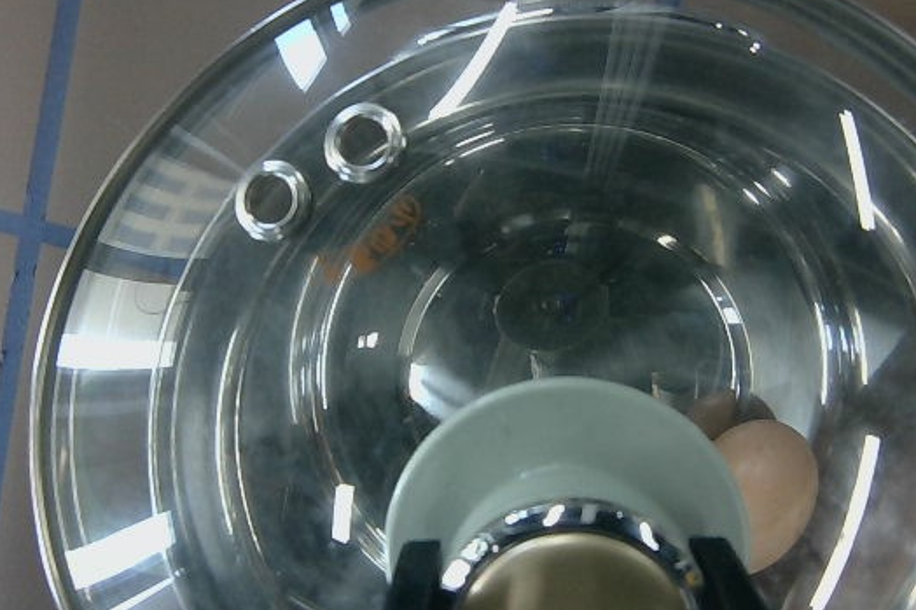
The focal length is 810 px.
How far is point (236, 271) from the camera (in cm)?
21.6
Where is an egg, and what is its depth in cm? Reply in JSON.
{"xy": [771, 462], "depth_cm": 27.2}
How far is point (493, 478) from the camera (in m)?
0.153
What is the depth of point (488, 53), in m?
0.208
